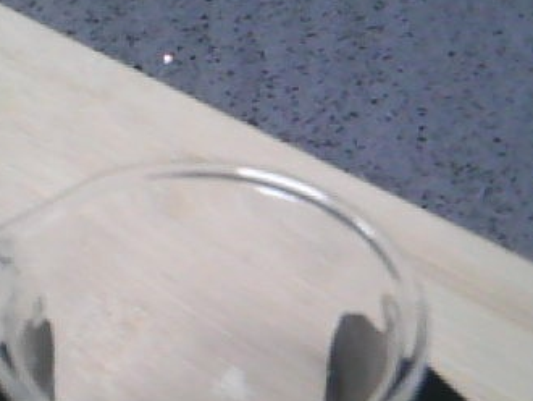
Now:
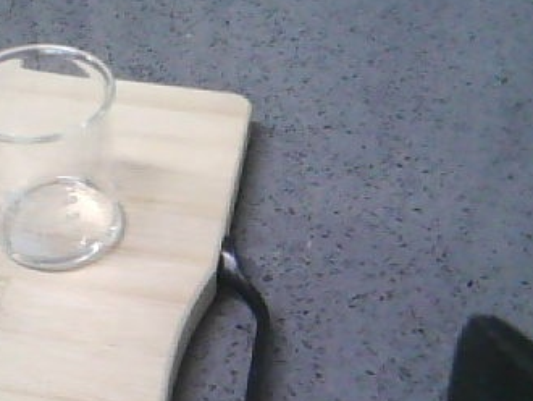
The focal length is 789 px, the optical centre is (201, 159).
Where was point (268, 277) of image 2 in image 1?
out of view
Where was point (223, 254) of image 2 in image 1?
out of view
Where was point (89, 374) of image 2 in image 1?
out of view
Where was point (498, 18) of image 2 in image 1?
out of view
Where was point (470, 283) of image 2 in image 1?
out of view
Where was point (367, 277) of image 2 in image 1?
out of view
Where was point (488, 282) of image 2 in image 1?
out of view
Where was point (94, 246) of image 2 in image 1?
out of view
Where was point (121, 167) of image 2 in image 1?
out of view
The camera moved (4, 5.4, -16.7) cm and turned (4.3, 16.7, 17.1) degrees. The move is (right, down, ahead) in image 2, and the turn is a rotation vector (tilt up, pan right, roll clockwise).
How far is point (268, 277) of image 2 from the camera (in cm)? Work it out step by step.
Match in image 1: out of view, so can't triangulate
Depth ~ 29.1 cm
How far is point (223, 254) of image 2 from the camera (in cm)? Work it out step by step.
Match in image 1: out of view, so can't triangulate
Depth ~ 28.1 cm
